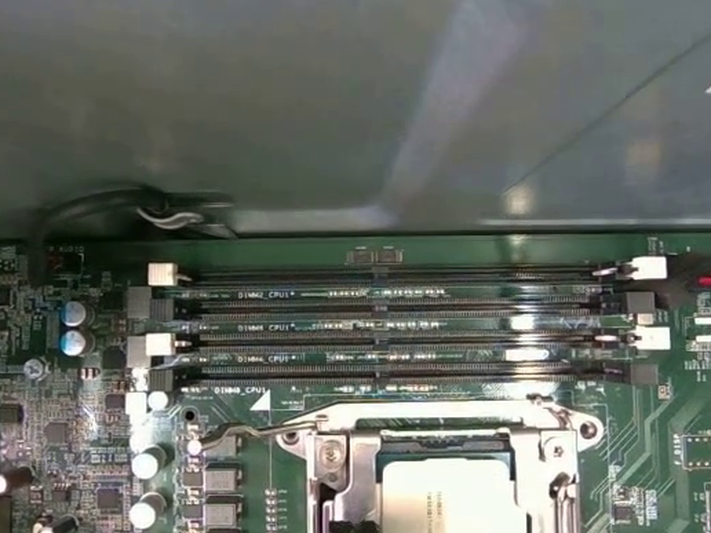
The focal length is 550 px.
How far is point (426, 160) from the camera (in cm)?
11.3
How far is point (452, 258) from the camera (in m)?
0.174
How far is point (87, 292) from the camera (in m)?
0.176
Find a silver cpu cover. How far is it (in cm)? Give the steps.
Pixel: (469, 485)
Edges: (308, 514), (579, 508)
Apparent span = sqrt((579 - 308)^2 + (514 - 508)^2) = 271 px
True span: about 8.3 cm
Distance = focal length * true span / apparent span = 550 * 8.3 / 271 = 16.8 cm
